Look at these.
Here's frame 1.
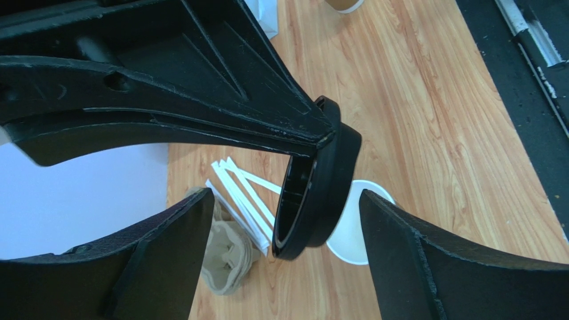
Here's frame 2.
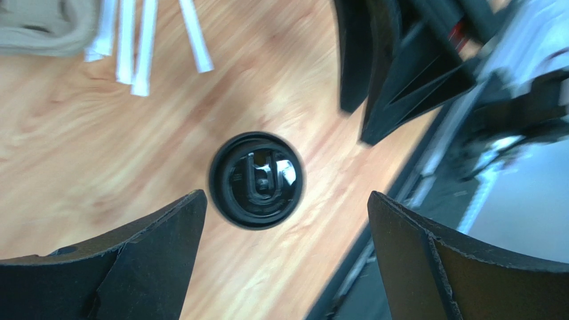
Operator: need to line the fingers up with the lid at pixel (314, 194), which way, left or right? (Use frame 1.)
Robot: From what I can see, right.
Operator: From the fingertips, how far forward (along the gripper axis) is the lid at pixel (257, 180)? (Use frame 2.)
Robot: Approximately 6.4 centimeters.
